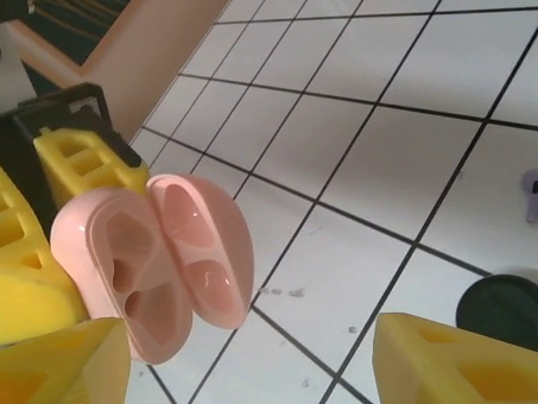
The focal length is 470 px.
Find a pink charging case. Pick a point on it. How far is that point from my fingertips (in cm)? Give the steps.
Where the fingertips would meet: pixel (251, 339), depth ≈ 9.3 cm
Pink charging case: pixel (160, 256), depth ≈ 12.2 cm
Forward = object depth - fingertip depth = 12.2 - 9.3 = 2.9 cm
Right of the fingertips ≈ -2.3 cm
Down from the fingertips ≈ -1.1 cm
Straight-line distance = √(forward² + right² + down²) = √(2.9² + (-2.3)² + (-1.1)²) = 3.9 cm
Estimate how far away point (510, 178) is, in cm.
29.0
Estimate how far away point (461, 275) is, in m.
0.28
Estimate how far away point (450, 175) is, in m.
0.32
